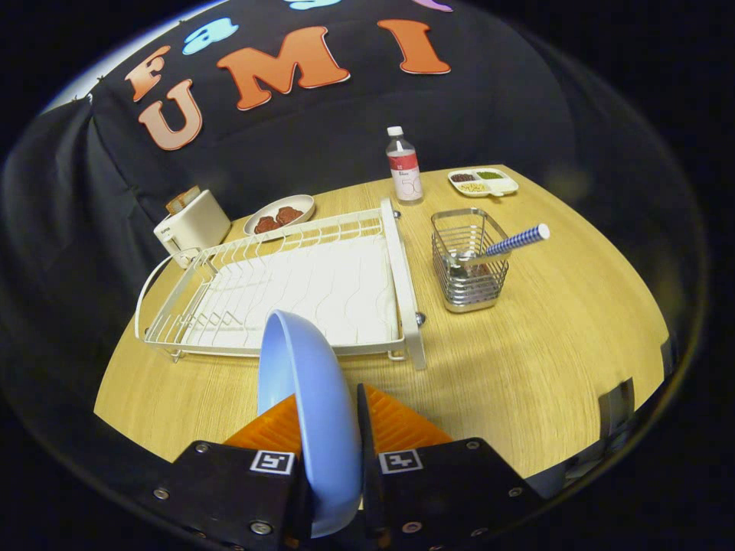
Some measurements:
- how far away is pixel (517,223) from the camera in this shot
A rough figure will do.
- 38 cm
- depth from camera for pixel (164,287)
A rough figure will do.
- 51 cm
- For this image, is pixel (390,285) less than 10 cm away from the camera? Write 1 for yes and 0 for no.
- 0
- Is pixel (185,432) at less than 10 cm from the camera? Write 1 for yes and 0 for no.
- 0
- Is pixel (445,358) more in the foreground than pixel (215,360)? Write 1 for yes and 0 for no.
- 1
